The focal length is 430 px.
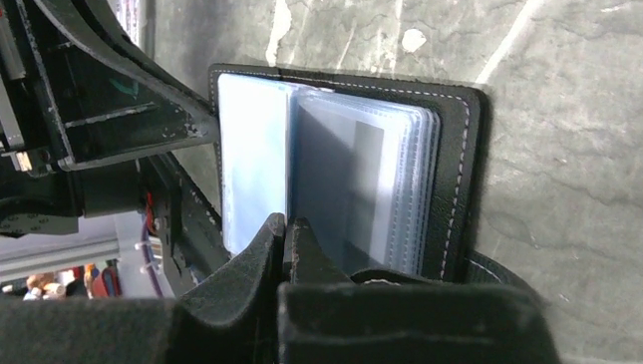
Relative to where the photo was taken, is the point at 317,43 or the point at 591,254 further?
the point at 317,43

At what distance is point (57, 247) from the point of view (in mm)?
689

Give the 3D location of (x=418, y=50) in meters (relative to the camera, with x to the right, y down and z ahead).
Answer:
(0.027, -0.037, 0.123)

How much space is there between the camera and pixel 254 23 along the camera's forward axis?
0.206 metres

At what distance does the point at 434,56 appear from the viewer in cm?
11.8

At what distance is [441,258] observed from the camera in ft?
0.395

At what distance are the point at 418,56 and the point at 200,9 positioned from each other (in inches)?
7.49

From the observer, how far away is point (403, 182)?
4.84 inches

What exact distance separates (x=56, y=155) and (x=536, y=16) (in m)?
0.230

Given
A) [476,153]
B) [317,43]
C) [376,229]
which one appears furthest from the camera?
[317,43]

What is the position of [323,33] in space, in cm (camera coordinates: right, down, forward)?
(0.1, -5.5, 16.0)

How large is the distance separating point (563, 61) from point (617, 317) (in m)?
0.053

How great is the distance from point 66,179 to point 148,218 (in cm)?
7.9

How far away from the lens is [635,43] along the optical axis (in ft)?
0.261

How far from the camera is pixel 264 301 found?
0.078 meters

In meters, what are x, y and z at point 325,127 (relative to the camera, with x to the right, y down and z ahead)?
(0.001, -0.019, 0.152)

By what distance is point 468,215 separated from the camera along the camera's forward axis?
4.44 inches

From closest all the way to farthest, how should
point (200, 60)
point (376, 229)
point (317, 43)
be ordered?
1. point (376, 229)
2. point (317, 43)
3. point (200, 60)

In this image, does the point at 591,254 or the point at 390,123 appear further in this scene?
the point at 390,123

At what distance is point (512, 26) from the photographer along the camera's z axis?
9.9 centimetres

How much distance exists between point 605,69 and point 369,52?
0.071m

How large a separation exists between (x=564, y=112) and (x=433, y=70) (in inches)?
1.49

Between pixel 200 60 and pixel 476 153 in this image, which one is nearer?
pixel 476 153
